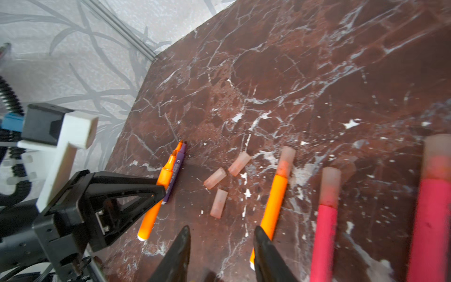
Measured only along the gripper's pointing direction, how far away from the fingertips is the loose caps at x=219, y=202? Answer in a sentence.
Counting only the direction the gripper points, the loose caps at x=219, y=202 is ahead of the jaw tips by 10.4 cm.
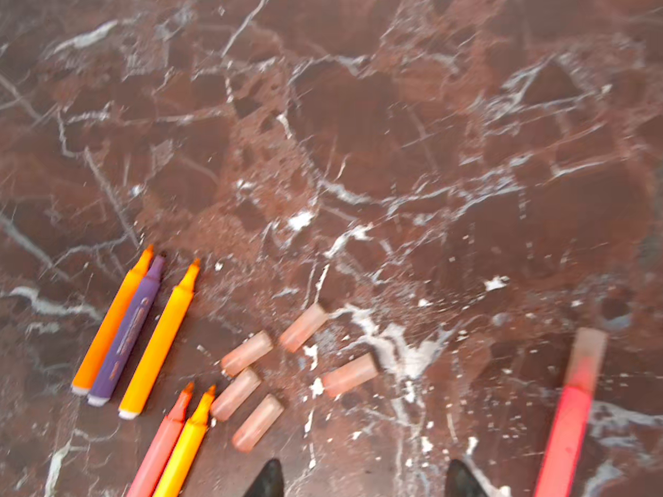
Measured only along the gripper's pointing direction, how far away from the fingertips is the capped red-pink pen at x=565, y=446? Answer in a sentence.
Counting only the direction the gripper points, the capped red-pink pen at x=565, y=446 is ahead of the jaw tips by 7.8 cm.
